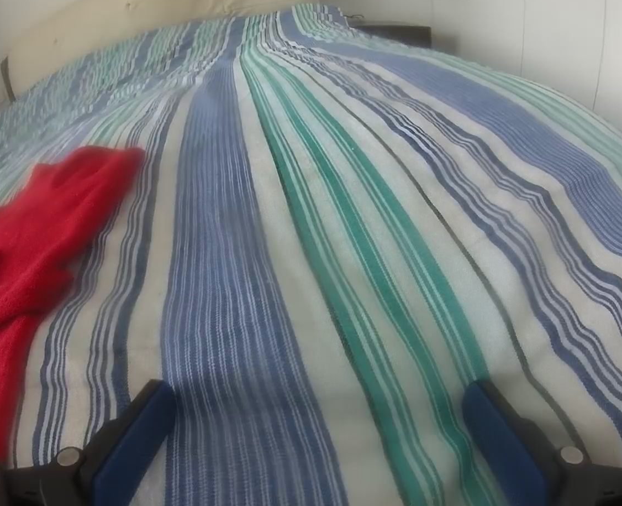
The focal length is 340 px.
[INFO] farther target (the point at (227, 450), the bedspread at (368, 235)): bedspread at (368, 235)
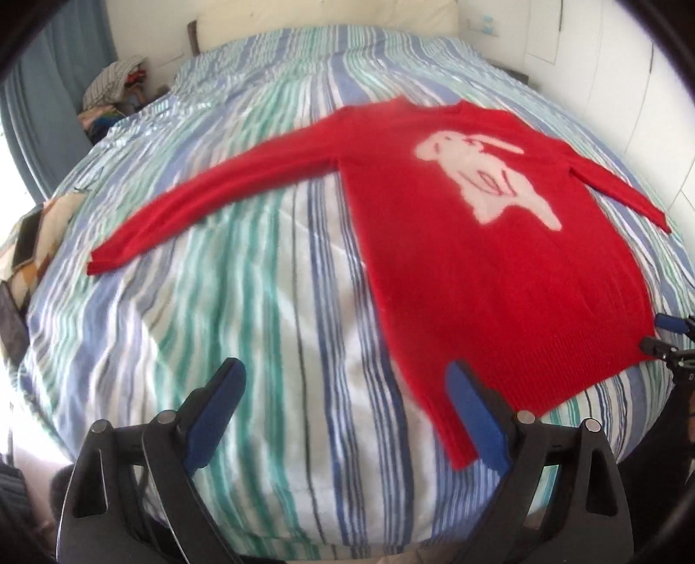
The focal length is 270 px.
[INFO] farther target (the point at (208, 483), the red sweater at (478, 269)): red sweater at (478, 269)
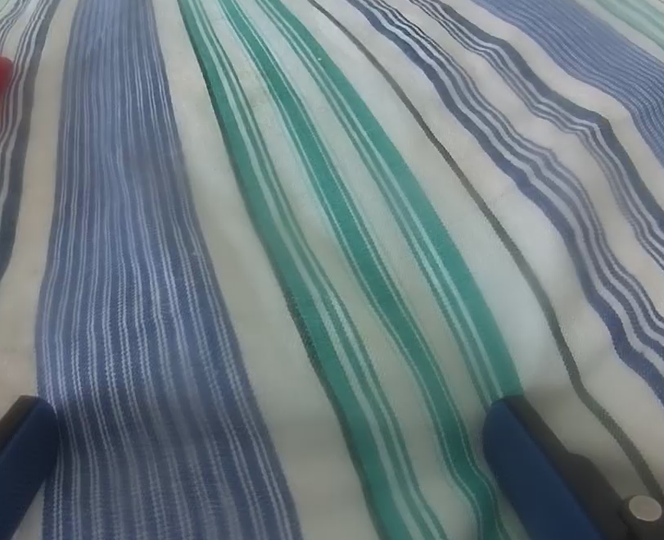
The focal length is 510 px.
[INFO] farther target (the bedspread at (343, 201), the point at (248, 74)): point at (248, 74)
